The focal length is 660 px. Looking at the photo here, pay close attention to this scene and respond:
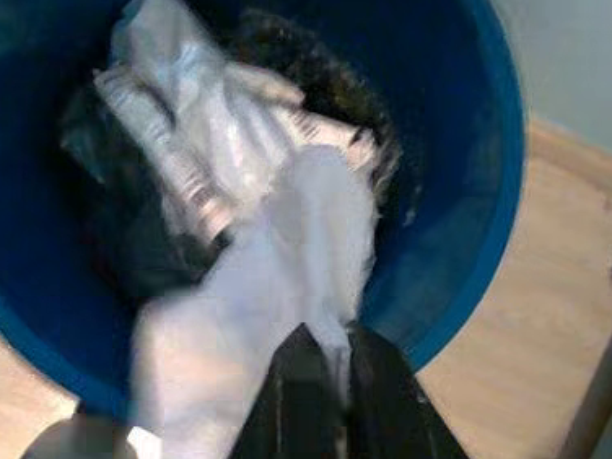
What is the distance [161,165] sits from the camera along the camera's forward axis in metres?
0.466

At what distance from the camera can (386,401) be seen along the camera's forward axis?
0.263 feet

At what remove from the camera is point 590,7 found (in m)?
0.428

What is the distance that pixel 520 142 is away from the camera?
40.0 centimetres

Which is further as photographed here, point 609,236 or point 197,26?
point 609,236

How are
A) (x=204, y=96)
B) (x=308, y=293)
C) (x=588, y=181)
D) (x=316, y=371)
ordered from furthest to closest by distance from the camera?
(x=588, y=181)
(x=204, y=96)
(x=308, y=293)
(x=316, y=371)

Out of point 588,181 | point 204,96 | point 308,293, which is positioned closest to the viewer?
point 308,293

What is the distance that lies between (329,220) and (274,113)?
1.215 feet

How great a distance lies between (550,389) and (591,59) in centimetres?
38.9

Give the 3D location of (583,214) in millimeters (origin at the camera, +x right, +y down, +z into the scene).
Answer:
(295, -16, 717)

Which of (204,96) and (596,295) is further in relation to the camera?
(596,295)

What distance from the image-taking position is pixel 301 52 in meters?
0.564

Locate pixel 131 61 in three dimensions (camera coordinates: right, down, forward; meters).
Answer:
(-0.129, -0.124, 0.482)

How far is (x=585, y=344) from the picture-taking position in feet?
2.366

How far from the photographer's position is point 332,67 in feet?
1.853

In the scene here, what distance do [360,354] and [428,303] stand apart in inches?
13.32

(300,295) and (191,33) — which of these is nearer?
(300,295)

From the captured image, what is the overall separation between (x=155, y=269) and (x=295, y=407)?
420 mm

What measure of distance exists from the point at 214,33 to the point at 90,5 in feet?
0.414

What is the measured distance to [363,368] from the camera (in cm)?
8.6

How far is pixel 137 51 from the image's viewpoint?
1.544ft

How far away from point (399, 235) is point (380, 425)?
1.489ft

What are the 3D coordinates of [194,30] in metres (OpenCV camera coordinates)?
(-0.081, -0.144, 0.476)
